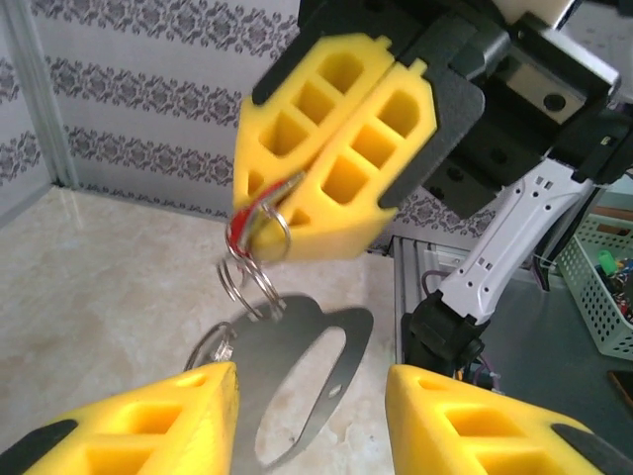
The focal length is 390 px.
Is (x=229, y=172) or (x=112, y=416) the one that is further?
(x=229, y=172)

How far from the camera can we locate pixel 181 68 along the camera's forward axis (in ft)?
2.24

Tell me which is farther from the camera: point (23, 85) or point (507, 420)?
point (23, 85)

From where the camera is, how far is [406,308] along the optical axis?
66.7 cm

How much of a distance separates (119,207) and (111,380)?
0.39m

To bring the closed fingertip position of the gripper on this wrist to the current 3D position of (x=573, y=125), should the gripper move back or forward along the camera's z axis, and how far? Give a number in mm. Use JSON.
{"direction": "forward", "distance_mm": 23}

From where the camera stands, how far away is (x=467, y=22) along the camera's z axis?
0.10 meters

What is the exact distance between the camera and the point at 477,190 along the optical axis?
5.75 inches

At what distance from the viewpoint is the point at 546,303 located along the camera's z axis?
2.352 feet

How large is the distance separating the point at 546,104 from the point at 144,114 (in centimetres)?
76.8

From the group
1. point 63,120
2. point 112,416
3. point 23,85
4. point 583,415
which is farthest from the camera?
point 63,120

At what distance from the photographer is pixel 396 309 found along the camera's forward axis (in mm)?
662

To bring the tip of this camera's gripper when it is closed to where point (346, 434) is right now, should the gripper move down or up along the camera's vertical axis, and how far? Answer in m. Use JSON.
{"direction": "down", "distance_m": 0.208}

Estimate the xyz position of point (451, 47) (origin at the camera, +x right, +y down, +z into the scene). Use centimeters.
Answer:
(3.8, -5.2, 10.3)

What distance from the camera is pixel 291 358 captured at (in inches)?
21.94

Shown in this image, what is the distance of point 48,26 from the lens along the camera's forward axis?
0.67 meters

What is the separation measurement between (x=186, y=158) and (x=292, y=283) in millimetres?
348

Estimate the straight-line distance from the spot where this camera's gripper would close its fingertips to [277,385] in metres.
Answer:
0.46

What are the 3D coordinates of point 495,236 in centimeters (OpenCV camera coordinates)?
(21.0, -0.5, 44.0)

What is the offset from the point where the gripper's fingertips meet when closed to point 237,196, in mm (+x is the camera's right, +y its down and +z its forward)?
(-20, -46, 11)

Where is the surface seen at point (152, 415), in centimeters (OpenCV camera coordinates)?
(-3.0, 3.3, 7.3)

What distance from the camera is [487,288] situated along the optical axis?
45.2cm

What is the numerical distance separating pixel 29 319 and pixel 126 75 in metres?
0.45

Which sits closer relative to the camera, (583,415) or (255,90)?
(255,90)

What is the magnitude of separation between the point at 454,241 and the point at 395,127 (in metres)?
0.75

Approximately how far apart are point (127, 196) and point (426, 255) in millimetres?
669

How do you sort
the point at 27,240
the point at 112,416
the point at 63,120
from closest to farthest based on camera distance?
1. the point at 112,416
2. the point at 27,240
3. the point at 63,120
